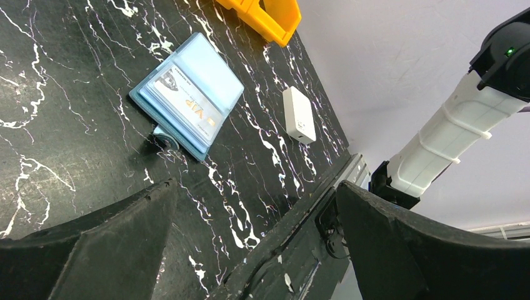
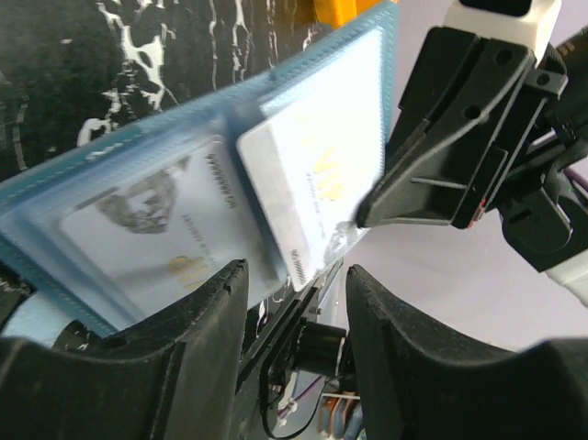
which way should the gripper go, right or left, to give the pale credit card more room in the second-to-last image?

right

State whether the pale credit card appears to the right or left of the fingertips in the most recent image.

left

